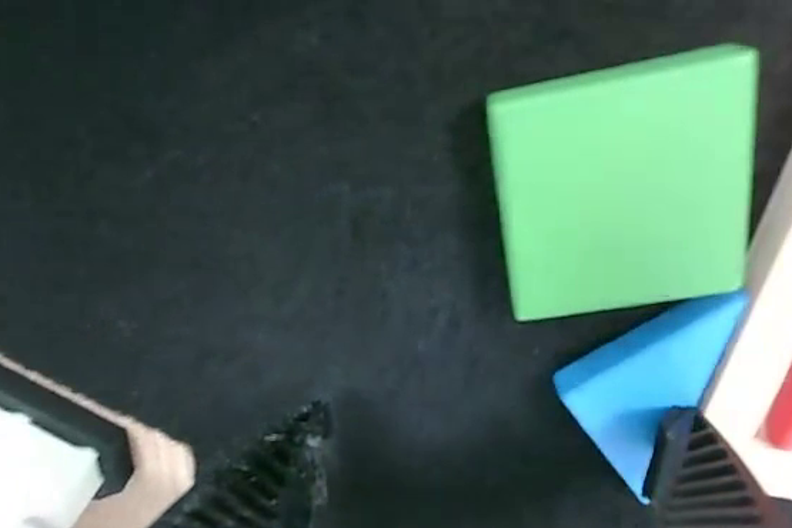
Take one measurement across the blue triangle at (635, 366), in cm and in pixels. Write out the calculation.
Actual span: about 2.0 cm
Edge pixels: (599, 347), (700, 400)
Apparent span = sqrt((700 - 599)^2 + (400 - 347)^2) = 114 px
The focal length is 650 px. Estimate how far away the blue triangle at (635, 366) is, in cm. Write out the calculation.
Distance from the camera = focal length * actual span / apparent span = 650 * 2.0 / 114 = 11.4 cm
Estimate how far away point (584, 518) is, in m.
0.142
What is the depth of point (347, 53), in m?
0.099
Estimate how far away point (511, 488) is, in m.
0.140
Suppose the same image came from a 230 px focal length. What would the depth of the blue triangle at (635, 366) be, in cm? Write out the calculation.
Distance from the camera = focal length * actual span / apparent span = 230 * 2.0 / 114 = 4.0 cm
